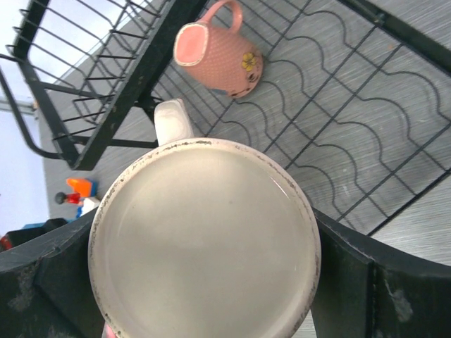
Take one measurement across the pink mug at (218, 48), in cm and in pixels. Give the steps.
Physical size ≈ 11.4 cm
Endpoints: (198, 20), (250, 92)
Size in the image = √((250 - 198)² + (92 - 20)²) = 89 px
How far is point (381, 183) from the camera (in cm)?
34.5
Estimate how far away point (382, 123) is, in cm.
34.9
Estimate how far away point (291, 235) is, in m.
0.096
